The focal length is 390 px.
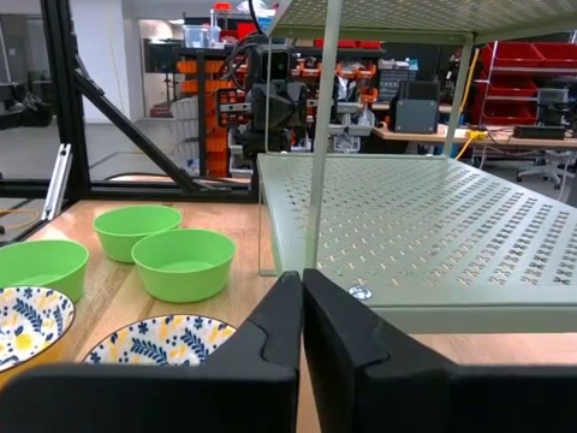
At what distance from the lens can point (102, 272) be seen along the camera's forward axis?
47.6 cm

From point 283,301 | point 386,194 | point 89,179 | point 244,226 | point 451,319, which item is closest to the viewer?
point 283,301

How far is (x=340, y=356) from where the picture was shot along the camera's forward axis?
0.069 m

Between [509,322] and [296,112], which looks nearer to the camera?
[509,322]

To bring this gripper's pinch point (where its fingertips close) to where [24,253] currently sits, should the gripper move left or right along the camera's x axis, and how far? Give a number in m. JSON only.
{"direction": "left", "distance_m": 0.314}

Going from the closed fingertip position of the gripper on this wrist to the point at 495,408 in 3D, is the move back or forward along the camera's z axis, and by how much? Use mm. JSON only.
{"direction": "back", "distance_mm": 73}

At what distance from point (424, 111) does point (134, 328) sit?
2346mm

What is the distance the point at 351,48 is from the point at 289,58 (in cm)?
184.3

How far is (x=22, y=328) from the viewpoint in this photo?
1.012ft

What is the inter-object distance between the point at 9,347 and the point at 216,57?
8.272 ft

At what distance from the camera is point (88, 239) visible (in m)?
0.560

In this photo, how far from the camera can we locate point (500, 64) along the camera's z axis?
14.470ft

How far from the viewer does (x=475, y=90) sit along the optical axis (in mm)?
4368

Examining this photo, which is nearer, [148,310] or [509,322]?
[509,322]

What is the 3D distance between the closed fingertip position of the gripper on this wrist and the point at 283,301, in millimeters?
27

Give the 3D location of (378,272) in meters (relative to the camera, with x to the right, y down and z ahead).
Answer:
(0.042, 0.026, 0.187)

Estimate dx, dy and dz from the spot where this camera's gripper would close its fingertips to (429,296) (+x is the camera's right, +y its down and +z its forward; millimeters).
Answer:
(57, 15, 58)

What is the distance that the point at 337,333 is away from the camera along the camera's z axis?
70 mm

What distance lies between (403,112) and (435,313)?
2339 mm

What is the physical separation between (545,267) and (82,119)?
738 mm

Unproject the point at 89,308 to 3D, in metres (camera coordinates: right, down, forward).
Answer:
(-0.215, 0.099, 0.401)

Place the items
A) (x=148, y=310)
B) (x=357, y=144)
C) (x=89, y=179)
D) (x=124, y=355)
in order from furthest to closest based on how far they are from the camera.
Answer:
1. (x=357, y=144)
2. (x=89, y=179)
3. (x=148, y=310)
4. (x=124, y=355)

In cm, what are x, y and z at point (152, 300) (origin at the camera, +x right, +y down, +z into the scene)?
(-15.5, 9.4, 42.6)

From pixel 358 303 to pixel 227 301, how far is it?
0.369 metres

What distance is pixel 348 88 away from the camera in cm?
223.7

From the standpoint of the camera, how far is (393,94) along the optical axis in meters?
2.467

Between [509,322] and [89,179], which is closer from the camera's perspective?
[509,322]
